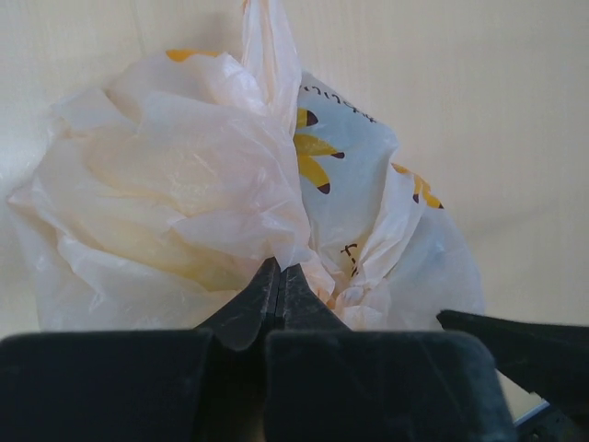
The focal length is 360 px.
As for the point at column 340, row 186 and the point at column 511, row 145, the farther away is the point at column 511, row 145.
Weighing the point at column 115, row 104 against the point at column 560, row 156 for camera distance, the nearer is the point at column 115, row 104.
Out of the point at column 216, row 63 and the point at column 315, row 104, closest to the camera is the point at column 216, row 63.
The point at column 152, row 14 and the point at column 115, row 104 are 2.4 inches apart.
